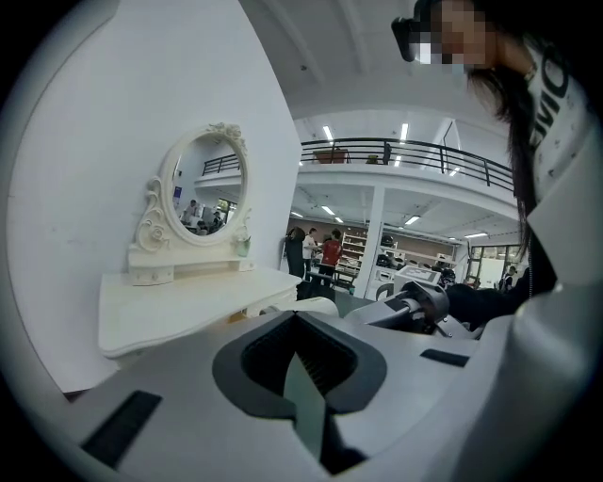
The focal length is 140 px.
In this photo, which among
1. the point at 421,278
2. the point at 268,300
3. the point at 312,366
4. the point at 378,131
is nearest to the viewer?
the point at 312,366

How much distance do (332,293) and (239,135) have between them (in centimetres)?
168.0

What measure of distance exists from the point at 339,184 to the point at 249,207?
8.540ft

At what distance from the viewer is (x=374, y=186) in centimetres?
261.5

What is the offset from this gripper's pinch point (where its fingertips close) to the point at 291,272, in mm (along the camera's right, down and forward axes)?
(-93, 260, 1305)

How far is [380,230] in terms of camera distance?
2.62 metres

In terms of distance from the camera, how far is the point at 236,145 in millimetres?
694

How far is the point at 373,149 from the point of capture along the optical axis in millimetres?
2958

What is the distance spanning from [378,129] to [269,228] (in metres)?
4.73

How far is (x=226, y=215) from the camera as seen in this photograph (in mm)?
811

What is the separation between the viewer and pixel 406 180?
2.31 meters

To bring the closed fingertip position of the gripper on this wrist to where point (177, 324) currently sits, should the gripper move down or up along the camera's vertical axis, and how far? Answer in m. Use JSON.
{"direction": "down", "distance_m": 0.166}

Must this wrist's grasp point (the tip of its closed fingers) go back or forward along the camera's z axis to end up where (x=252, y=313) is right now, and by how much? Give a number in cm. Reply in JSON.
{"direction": "forward", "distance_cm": 43.4}

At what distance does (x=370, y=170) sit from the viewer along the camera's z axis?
101.01 inches

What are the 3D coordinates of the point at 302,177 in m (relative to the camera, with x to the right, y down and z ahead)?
(0.072, -1.589, 3.315)

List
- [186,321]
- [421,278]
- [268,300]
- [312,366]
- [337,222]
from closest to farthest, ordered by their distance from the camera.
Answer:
[312,366], [421,278], [186,321], [268,300], [337,222]

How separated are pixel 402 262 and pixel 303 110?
15.579 feet

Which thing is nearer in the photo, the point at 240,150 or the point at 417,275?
the point at 417,275

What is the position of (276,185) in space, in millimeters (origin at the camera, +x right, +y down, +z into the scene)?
(-200, -478, 1155)

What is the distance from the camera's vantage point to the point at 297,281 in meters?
0.89

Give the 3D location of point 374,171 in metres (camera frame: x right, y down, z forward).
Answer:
(1.519, -1.431, 2.530)

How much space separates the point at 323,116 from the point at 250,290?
16.451 ft

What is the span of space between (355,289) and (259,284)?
2.62 m

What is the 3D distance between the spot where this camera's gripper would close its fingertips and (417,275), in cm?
17.7

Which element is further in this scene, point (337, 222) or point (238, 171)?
point (337, 222)

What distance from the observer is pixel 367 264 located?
268.3cm

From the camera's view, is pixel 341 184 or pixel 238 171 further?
pixel 341 184
